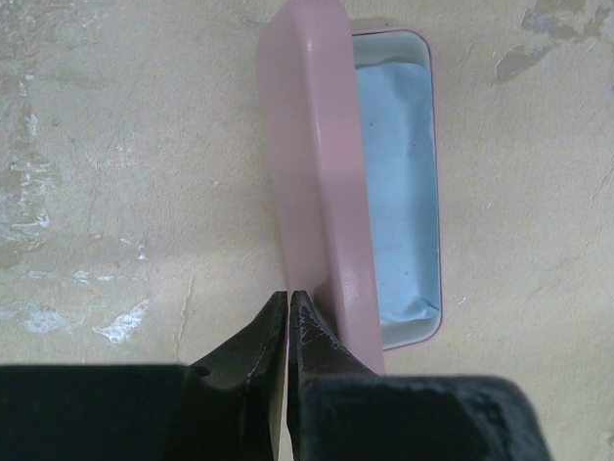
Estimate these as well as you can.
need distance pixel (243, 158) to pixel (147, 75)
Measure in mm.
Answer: 55
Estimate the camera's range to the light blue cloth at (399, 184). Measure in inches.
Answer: 7.7
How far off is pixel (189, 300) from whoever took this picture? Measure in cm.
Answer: 19.8
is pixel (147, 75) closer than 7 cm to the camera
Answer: no
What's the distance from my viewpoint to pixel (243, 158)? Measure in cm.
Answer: 18.5
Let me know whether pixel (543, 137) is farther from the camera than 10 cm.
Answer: yes
